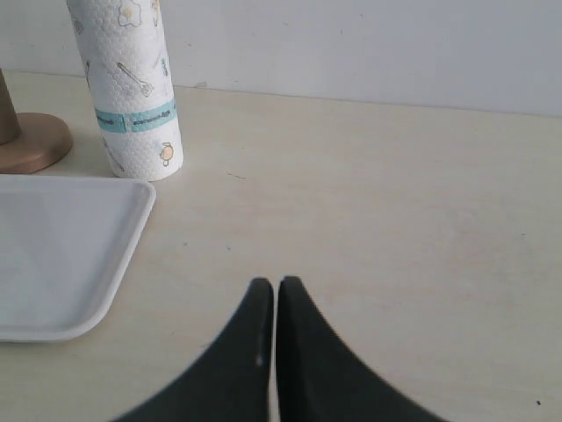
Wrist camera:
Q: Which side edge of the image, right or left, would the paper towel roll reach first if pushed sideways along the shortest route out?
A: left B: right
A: A
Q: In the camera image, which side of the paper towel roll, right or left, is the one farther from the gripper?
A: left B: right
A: A
